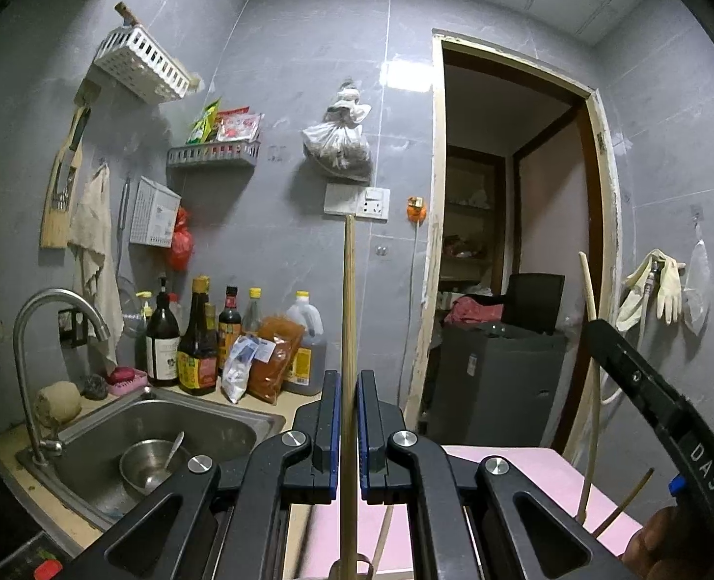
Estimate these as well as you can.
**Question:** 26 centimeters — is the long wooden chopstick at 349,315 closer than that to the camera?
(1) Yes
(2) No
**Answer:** (1) Yes

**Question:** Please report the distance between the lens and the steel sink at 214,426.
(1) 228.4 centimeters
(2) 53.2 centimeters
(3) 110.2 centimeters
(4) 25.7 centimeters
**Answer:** (2) 53.2 centimeters

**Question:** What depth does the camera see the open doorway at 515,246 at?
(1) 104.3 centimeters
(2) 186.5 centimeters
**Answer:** (2) 186.5 centimeters

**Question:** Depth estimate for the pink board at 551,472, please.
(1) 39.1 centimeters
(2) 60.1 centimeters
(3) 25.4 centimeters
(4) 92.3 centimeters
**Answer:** (1) 39.1 centimeters

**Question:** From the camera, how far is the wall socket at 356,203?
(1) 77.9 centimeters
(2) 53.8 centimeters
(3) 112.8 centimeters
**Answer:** (1) 77.9 centimeters

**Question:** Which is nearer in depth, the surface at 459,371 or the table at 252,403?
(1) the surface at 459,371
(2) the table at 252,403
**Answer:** (2) the table at 252,403

